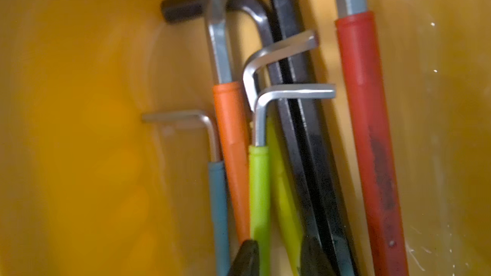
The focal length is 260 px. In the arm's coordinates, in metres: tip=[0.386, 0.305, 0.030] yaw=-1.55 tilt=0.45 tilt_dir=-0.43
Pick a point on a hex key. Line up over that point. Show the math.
Hex key: pixel (321, 193)
Where the gripper would land: (274, 253)
Offset right in the picture: about 0.018 m
Offset up in the picture: about 0.020 m
Picture right, in the arm's axes = (cos(yaw), sin(yaw)) = (cos(-1.55), sin(-1.55)) = (0.021, -1.000)
Picture up, in the arm's axes = (-sin(yaw), cos(yaw)) = (1.000, 0.021)
Move = offset right * picture right + offset up * picture up = 0.018 * (0.021, -1.000) + 0.020 * (1.000, 0.021) = (0.020, -0.018) m
Target = tip + move = (0.386, 0.305) + (0.020, -0.018) = (0.406, 0.287) m
Distance to move = sqrt(0.020^2 + (-0.018)^2) = 0.027 m
Lined up to begin with (within 0.02 m)? 0.027 >= 0.02, so no
